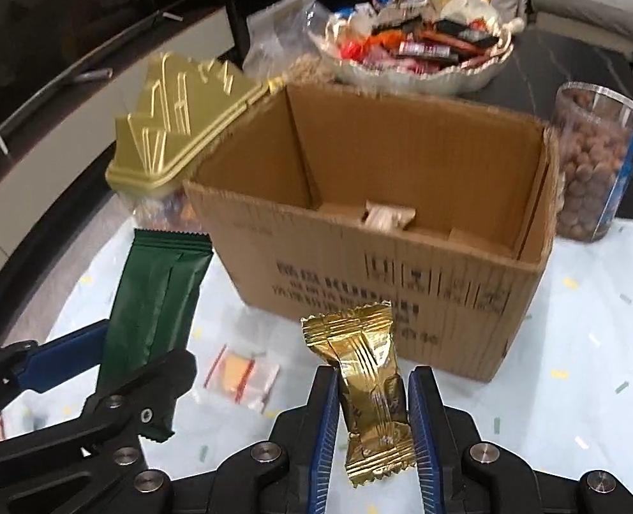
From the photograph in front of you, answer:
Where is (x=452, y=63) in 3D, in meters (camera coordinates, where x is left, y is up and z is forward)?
(-0.162, 0.245, 0.428)

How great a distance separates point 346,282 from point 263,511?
0.621 ft

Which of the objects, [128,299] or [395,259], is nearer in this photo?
[128,299]

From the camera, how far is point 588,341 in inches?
10.76

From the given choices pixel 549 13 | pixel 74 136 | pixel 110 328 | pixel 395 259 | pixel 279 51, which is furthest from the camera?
pixel 549 13

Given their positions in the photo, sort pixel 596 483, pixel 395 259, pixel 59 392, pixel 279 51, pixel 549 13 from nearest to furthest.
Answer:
1. pixel 596 483
2. pixel 395 259
3. pixel 59 392
4. pixel 279 51
5. pixel 549 13

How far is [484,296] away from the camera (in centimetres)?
19.1

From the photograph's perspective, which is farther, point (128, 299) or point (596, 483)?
point (128, 299)

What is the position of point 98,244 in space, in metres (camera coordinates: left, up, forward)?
(0.726, 0.046, 1.161)

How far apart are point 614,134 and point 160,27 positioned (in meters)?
1.751

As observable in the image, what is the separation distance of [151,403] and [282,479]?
0.227 ft

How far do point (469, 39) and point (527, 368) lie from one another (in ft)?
1.389

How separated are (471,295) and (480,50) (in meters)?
0.389

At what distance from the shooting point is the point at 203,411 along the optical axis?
30.7 cm

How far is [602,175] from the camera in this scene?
11.15 inches

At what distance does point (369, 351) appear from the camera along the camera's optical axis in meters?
0.116

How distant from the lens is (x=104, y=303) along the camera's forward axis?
40.9cm

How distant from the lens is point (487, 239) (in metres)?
0.351

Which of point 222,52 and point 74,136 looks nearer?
point 74,136

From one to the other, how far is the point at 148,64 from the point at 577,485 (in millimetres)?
471

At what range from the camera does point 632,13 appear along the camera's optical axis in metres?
1.012

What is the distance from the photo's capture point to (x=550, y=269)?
32.8cm

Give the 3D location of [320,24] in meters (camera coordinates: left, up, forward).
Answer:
(0.007, 0.403, 0.599)
